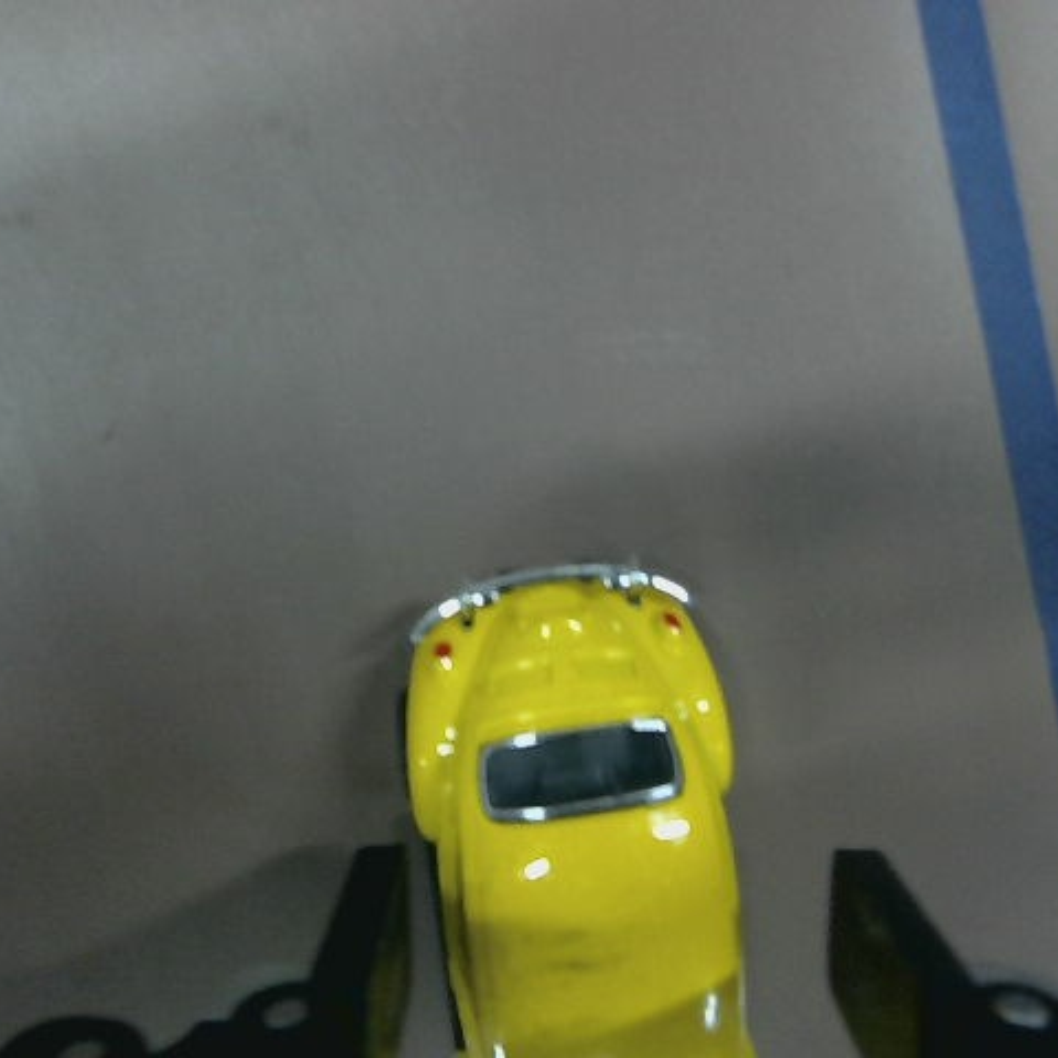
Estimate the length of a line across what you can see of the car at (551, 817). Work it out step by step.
Real size ≈ 4.2 cm
Endpoints: (418, 826), (724, 806)
Apparent size = √((724 - 418)² + (826 - 806)²) = 307 px
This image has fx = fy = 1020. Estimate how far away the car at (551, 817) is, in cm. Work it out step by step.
Depth = focal length · real size / apparent size = 1020 · 4.2 / 307 = 14.0 cm
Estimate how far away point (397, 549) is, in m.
0.16
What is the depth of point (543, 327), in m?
0.16
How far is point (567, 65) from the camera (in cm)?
15.1
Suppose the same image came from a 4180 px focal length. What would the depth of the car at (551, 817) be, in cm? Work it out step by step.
Depth = focal length · real size / apparent size = 4180 · 4.2 / 307 = 57.2 cm
